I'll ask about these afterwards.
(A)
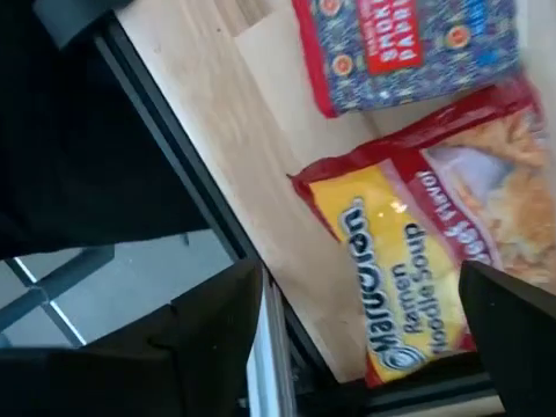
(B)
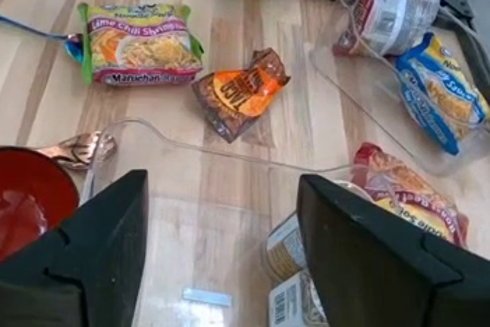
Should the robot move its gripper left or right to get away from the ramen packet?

right

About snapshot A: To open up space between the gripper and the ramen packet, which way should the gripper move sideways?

left

